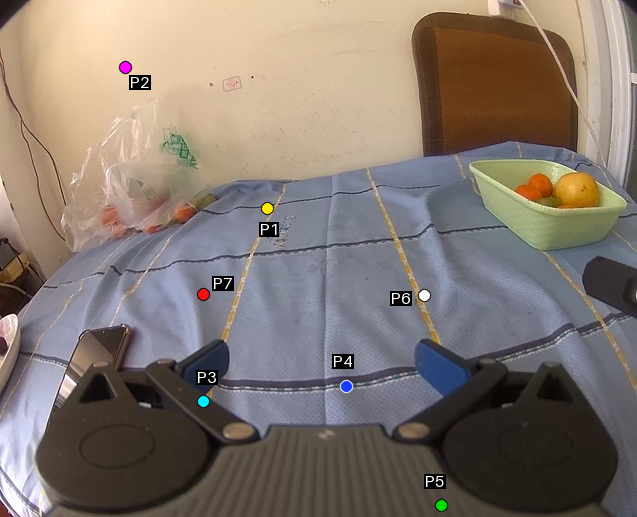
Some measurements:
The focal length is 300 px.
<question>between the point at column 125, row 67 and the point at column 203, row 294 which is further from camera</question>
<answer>the point at column 125, row 67</answer>
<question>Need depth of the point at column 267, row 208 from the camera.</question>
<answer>446 millimetres</answer>
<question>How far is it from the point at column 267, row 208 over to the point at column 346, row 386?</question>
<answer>338 millimetres</answer>
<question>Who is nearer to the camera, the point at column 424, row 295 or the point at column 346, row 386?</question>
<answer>the point at column 346, row 386</answer>
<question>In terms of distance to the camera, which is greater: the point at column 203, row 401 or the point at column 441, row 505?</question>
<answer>the point at column 203, row 401</answer>
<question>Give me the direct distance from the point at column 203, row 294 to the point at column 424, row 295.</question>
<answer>202 millimetres</answer>
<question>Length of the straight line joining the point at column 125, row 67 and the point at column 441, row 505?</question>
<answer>696 millimetres</answer>
